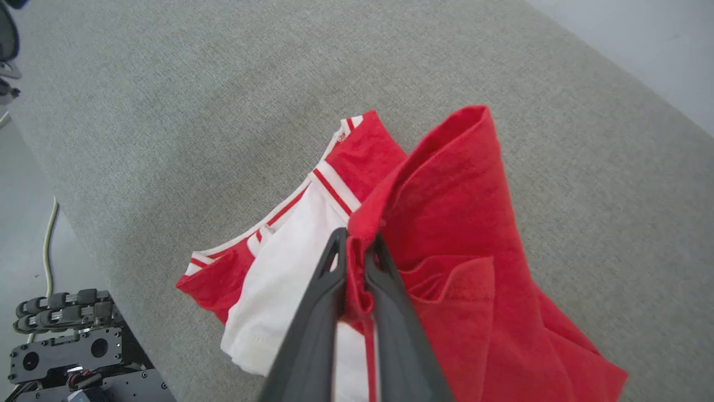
the surface at column 221, row 364 z-depth - 18.1 centimetres.
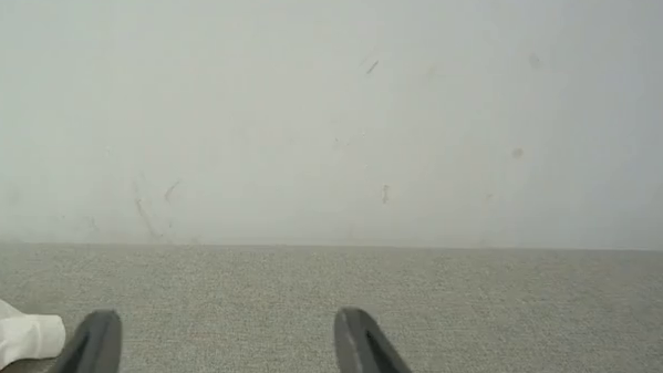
the surface at column 643, row 151 z-depth - 59.7 centimetres.
